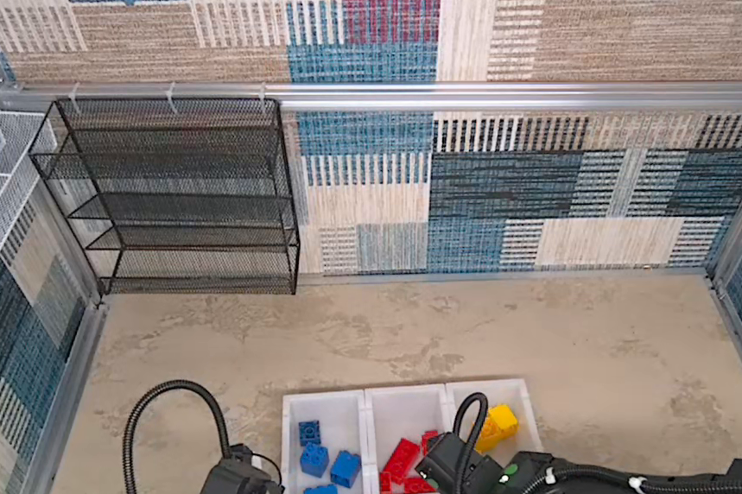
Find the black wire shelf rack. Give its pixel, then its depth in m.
(163, 195), 1.114 m
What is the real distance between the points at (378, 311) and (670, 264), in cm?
57.5
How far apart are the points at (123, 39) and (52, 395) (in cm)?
59.6
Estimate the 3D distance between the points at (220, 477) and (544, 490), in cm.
31.1
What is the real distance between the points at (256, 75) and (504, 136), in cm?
39.6
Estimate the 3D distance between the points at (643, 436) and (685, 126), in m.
0.49
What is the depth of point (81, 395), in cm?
108.6
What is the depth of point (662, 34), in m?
0.91
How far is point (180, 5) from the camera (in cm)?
86.7
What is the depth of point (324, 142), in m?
1.05
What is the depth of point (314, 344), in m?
1.13
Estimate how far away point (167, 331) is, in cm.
116.0
